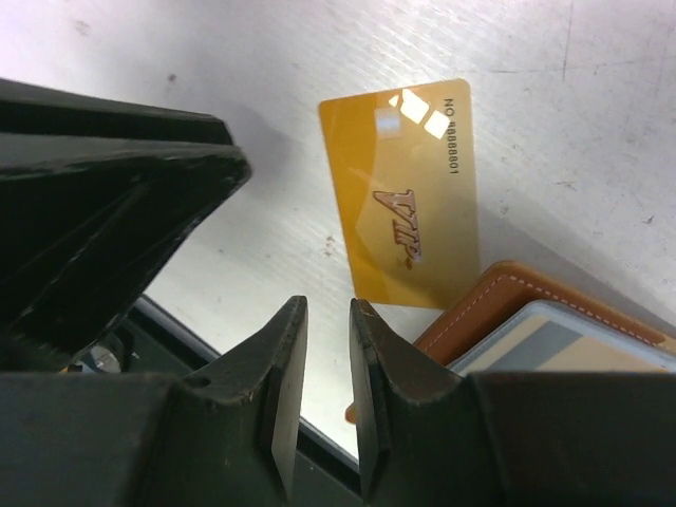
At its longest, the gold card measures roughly 8.5 cm.
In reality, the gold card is 5.3 cm wide.
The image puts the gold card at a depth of 14.4 cm.
